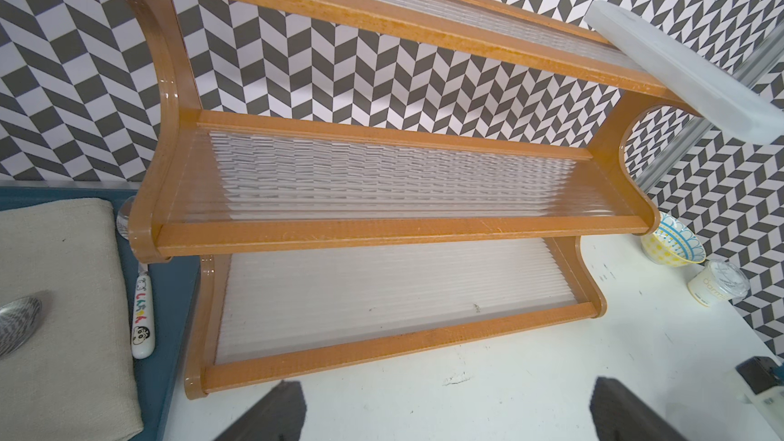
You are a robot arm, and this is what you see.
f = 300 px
Q1. If you want to line up with the dark blue tray at (169, 347), is it a left or a right move?
A1. Left.

Q2. What's the along-axis gap between the gripper tips and the dark blue tray at (169, 347)?
A2. 0.140 meters.

